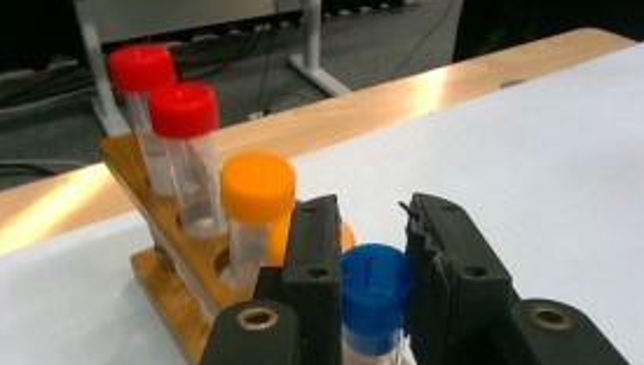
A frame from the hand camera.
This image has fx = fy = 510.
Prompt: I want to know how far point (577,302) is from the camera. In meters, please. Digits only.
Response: 0.272

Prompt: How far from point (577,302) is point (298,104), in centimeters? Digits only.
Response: 157.9

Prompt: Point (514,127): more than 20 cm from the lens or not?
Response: yes

